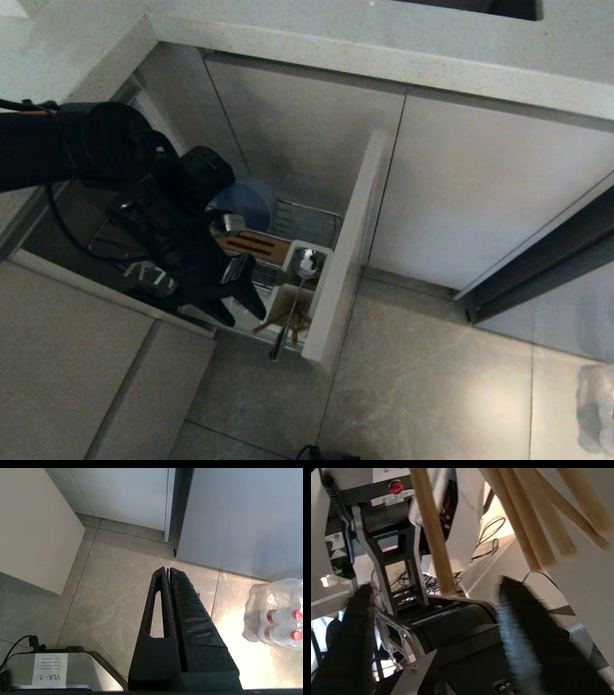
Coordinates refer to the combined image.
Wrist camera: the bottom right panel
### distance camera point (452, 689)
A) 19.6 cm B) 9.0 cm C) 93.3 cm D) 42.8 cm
D)

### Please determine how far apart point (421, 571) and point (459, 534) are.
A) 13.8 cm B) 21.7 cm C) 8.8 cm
A)

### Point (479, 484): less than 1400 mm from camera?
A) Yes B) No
A)

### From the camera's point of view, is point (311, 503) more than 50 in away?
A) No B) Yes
A)

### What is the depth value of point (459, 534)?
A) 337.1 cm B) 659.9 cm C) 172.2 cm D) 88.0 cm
D)

